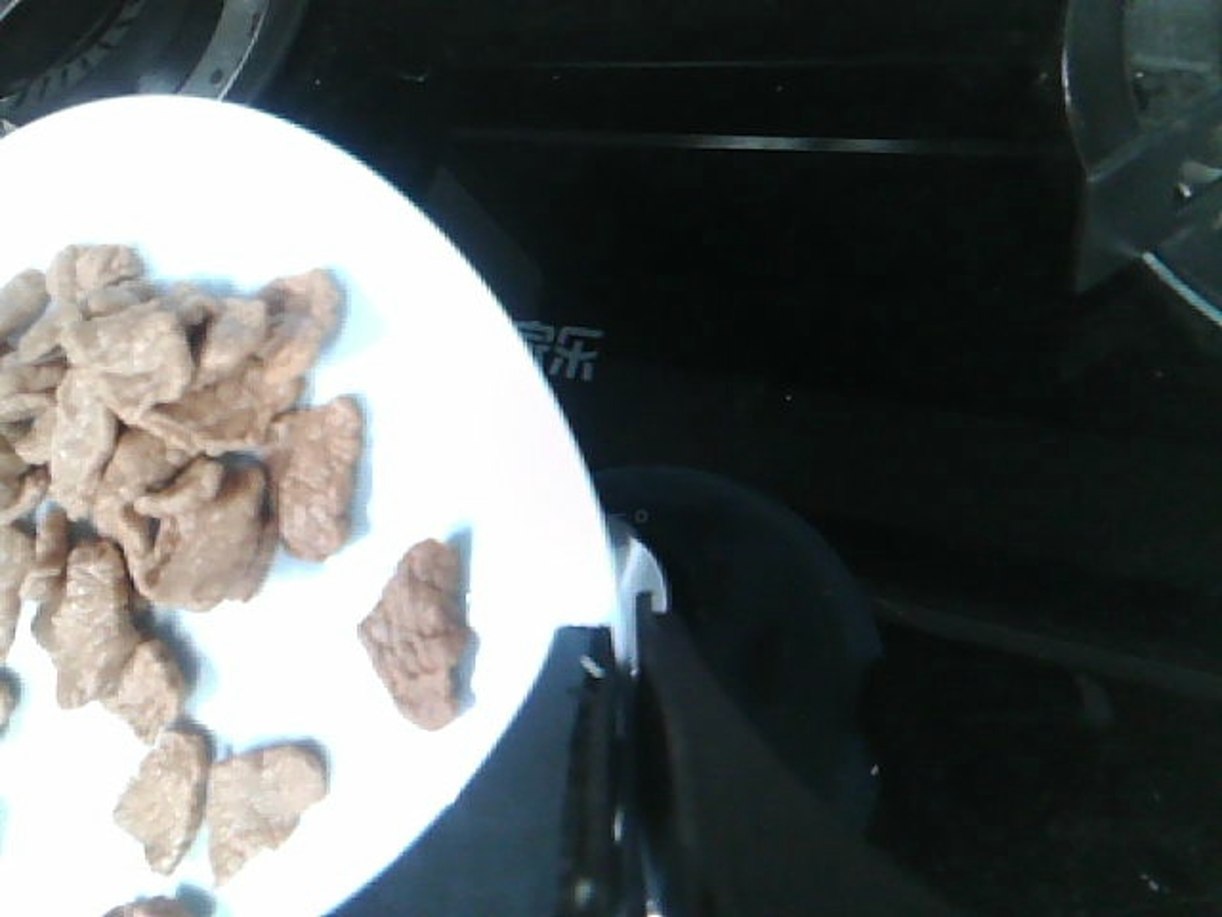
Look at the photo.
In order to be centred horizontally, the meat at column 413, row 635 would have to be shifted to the right.
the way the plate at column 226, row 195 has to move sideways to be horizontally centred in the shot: right.
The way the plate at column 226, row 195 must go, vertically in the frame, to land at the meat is down.
